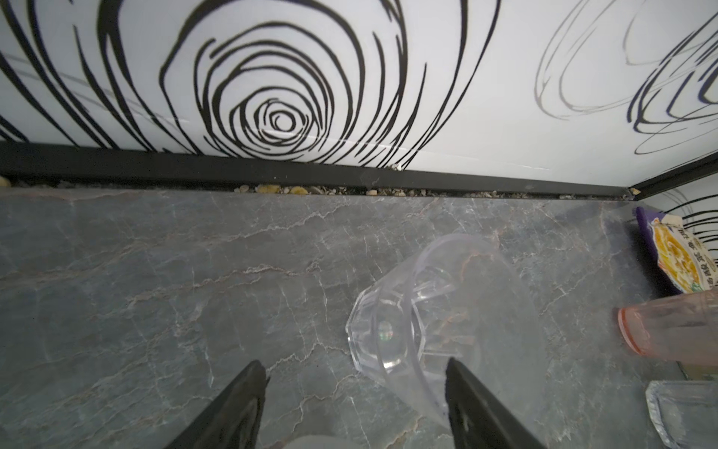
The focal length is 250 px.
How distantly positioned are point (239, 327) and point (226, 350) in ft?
0.042

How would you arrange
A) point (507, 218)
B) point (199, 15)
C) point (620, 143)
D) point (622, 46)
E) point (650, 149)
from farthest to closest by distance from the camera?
point (650, 149), point (620, 143), point (507, 218), point (622, 46), point (199, 15)

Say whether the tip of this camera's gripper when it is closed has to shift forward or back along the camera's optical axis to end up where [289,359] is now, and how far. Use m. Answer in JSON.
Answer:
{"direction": "forward", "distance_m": 0.065}

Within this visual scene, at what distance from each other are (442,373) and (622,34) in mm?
274

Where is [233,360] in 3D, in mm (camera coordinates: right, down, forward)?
(-73, 72, 147)

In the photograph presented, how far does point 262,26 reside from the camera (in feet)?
0.466

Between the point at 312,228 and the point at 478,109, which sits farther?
the point at 478,109

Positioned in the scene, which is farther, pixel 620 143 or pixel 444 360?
pixel 620 143

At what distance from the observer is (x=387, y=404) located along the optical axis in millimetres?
175

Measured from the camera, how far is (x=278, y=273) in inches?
6.86

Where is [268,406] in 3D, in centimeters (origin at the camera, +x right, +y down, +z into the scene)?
(-5.2, 9.7, 14.7)

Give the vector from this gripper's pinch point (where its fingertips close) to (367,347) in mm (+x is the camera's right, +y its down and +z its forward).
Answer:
(8, 28, 84)

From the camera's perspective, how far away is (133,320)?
135 millimetres

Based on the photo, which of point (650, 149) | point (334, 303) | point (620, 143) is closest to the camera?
point (334, 303)

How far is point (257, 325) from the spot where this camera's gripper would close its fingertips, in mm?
89

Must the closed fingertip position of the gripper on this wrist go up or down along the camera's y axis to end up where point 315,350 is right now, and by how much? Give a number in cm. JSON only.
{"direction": "down", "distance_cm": 2.5}

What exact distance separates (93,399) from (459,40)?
0.284 m

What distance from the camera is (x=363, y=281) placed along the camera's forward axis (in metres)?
0.198

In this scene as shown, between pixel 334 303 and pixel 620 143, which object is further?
pixel 620 143

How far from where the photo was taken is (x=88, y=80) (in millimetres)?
143

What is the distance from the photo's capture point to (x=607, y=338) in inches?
12.04

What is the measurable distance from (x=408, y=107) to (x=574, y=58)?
0.140 meters

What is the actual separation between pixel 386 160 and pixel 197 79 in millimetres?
176

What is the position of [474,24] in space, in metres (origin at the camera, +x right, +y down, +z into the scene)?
(0.078, -0.126, 0.166)

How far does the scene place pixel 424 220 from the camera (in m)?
0.247

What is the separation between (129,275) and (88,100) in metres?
0.103

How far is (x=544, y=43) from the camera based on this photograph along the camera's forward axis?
189 mm
